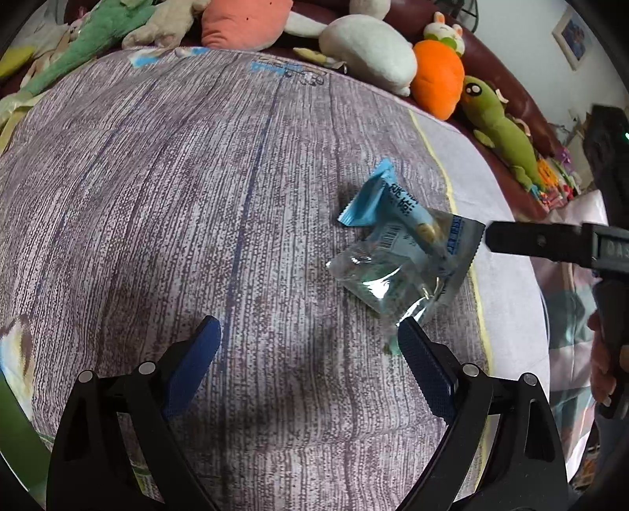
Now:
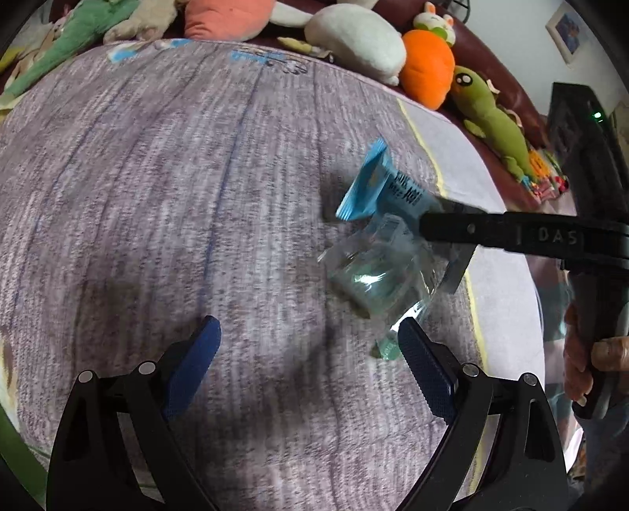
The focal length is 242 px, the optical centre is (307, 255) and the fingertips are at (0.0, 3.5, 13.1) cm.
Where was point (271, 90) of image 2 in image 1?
[290, 101]
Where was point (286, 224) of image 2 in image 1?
[308, 228]
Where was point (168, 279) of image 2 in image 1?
[198, 274]
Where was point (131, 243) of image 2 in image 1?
[163, 240]
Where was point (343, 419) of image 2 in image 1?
[359, 407]
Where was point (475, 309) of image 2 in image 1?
[481, 313]
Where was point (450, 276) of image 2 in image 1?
[453, 281]
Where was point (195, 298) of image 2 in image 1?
[225, 292]
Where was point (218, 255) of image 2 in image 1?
[247, 254]
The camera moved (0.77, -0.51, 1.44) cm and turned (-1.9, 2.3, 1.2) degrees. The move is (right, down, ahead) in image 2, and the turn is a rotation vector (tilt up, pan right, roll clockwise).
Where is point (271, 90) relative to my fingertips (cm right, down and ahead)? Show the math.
Same point in image 1: (290, 101)
Lens distortion: too large to triangulate
Estimated depth ≈ 23.6 cm
Right of the camera ≈ -4.2 cm
Down from the camera ≈ -19.6 cm
From the fingertips = (right, down, depth) − fingertips = (-4.2, -19.6, 23.6) − (0.0, 3.5, 13.1) = (-4.2, -23.1, 10.5) cm
Is that point where the fingertips would close? no
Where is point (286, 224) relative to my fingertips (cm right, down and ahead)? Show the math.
Same point in image 1: (308, 228)
Lens distortion: small
Corrected for the turn = (308, 228) rotated by (1.9, -2.3, -1.2) degrees = (298, 220)
Shift in x = 298 − 286 = 12 px
Pixels from centre = 298 − 307 = -9 px
Depth = (focal length × move right − pixels from centre × move ahead) / shift = (242 × 0.77 − (-9) × 1.44) / 12 = (186.34 − (-12.96)) / 12 = 199.3 / 12 = 16.6 cm
Right of the camera = (x − centre x) × depth / focal length = (286 − 307) × 16.6 / 242 = -1.4 cm
Down from the camera = (y − centre y) × depth / focal length = (224 − 255) × 16.6 / 242 = -2.1 cm
From the fingertips = (right, down, depth) − fingertips = (-1.4, -2.1, 16.6) − (0.0, 3.5, 13.1) = (-1.4, -5.6, 3.5) cm
Is that point where the fingertips would close? no
